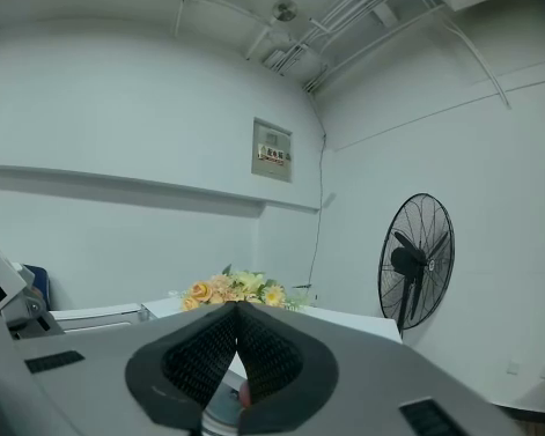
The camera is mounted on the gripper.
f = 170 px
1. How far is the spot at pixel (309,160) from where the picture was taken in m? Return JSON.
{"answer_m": 1.87}
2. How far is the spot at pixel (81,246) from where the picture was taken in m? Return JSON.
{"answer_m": 0.75}
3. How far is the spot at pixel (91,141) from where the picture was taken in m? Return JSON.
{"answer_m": 0.71}
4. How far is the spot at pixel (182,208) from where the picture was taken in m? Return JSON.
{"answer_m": 1.21}
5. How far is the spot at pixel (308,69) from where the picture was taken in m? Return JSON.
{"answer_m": 1.75}
